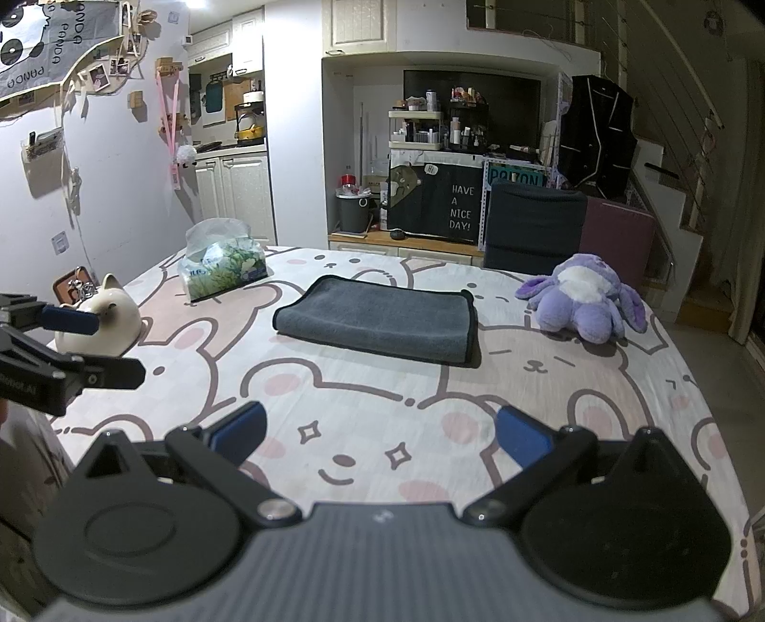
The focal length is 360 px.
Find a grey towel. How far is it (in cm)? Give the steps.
Position in the image: (434, 327)
Edge pixels: (283, 307), (476, 329)
Size in the image = √((476 - 283)² + (329 - 307)²) = 194 px
Real size ≈ 29.8 cm
Depth = focal length · real size / size in the image = 360 · 29.8 / 194 = 55.3 cm
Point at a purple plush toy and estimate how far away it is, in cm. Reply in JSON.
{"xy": [574, 299], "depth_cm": 50.6}
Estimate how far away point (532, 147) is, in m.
2.065
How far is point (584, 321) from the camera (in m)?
0.480
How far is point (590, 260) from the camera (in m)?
0.561
